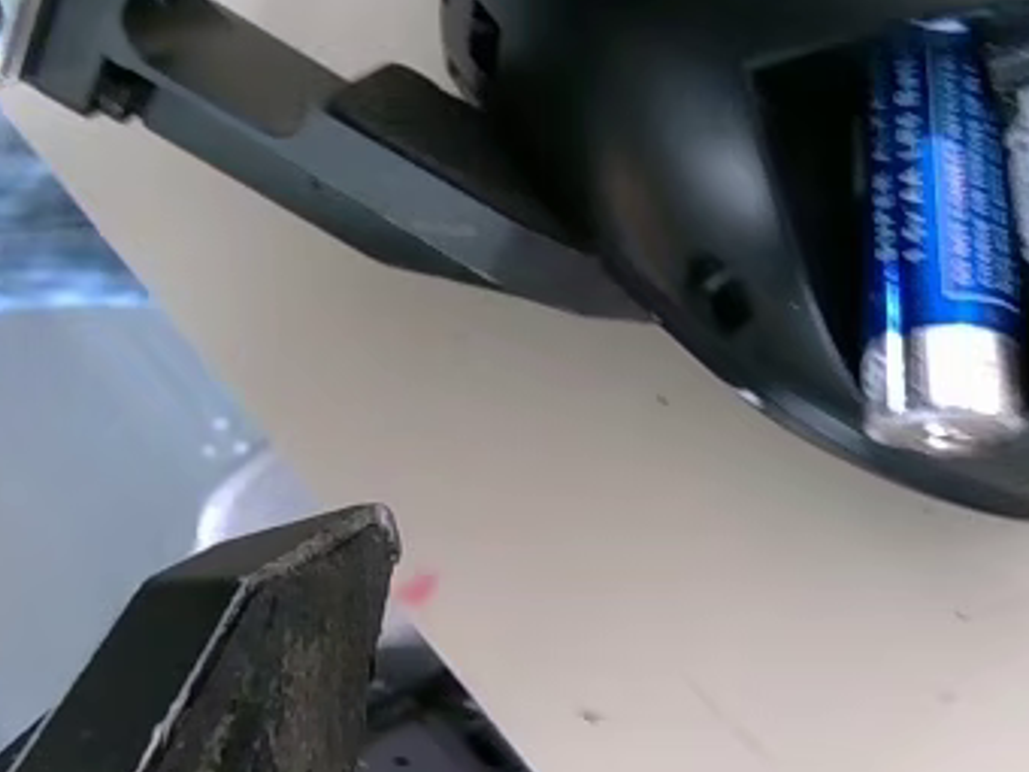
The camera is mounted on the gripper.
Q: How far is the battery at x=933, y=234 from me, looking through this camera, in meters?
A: It's 0.11 meters away.
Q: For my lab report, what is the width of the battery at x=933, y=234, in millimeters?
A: 13 millimeters
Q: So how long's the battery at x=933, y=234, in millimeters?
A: 41 millimeters or so.
